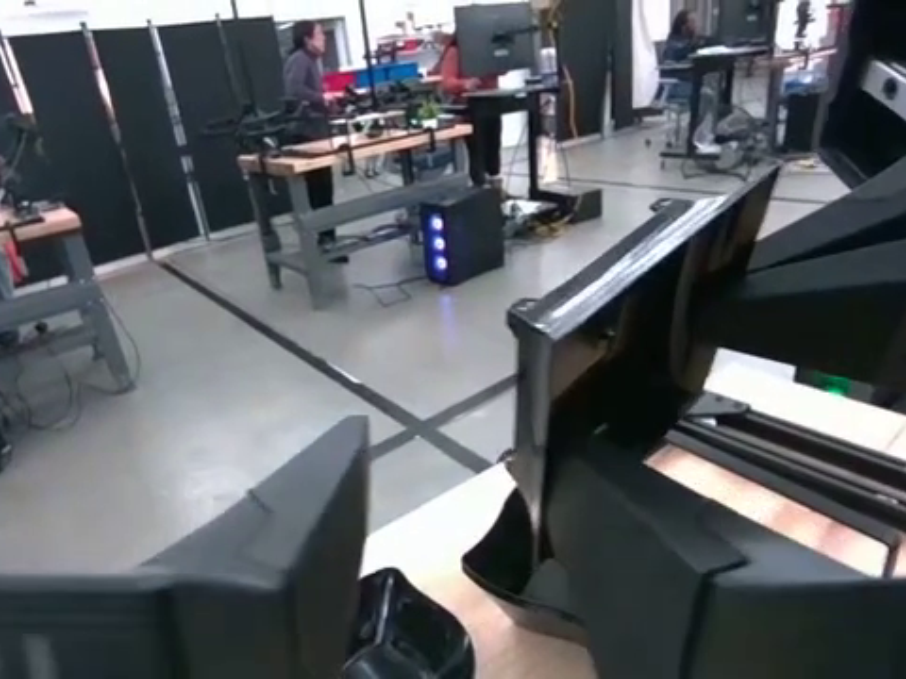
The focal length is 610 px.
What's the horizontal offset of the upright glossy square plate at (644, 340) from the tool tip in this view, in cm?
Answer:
Roughly 3.3 cm to the right.
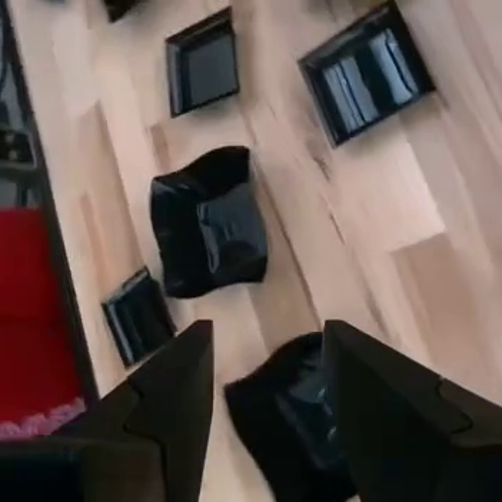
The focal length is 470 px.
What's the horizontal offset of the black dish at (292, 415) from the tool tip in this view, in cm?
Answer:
Roughly 2.8 cm to the right.
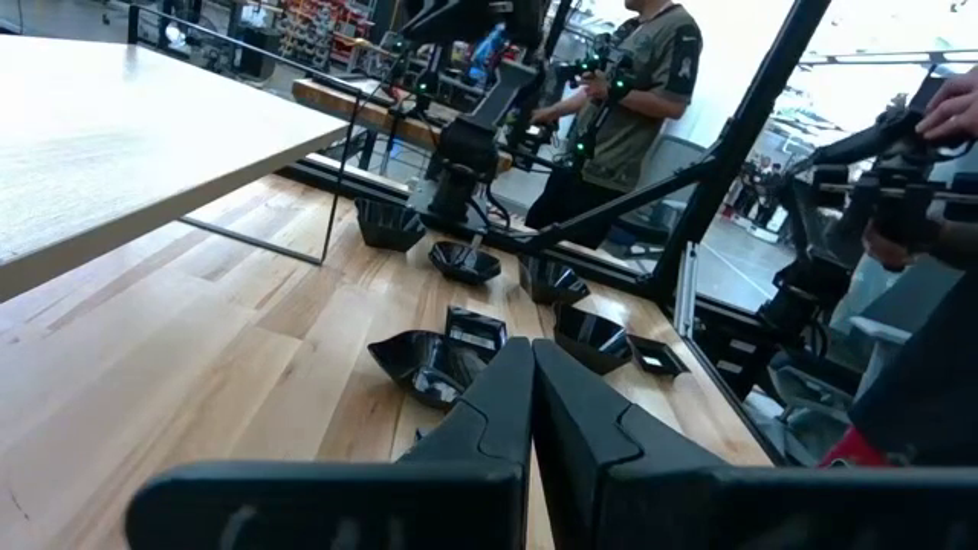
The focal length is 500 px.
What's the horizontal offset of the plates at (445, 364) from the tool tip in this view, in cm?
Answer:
Roughly 4.8 cm to the left.
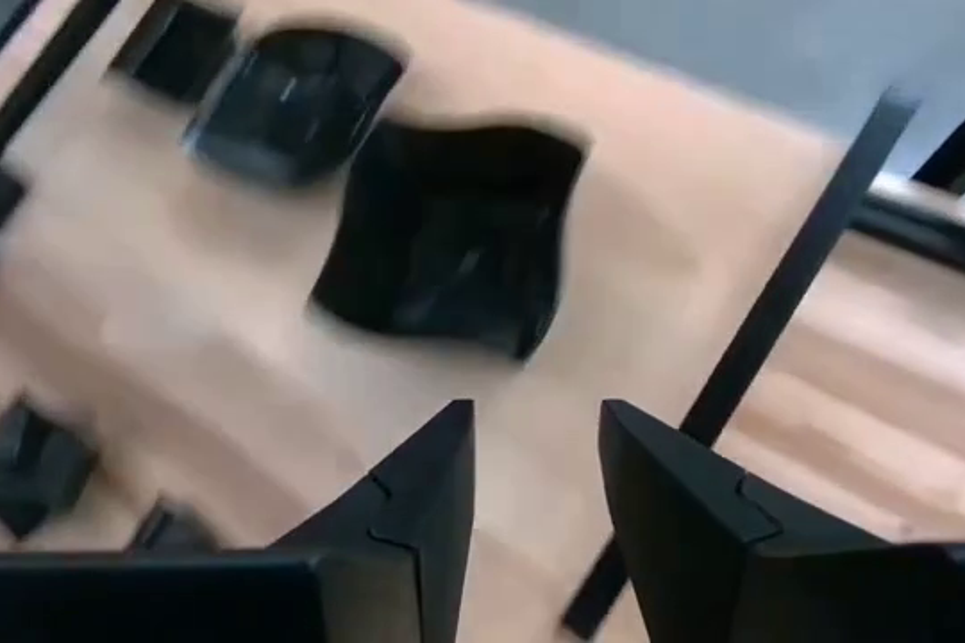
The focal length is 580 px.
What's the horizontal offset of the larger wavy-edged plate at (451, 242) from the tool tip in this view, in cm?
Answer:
Roughly 2.6 cm to the left.
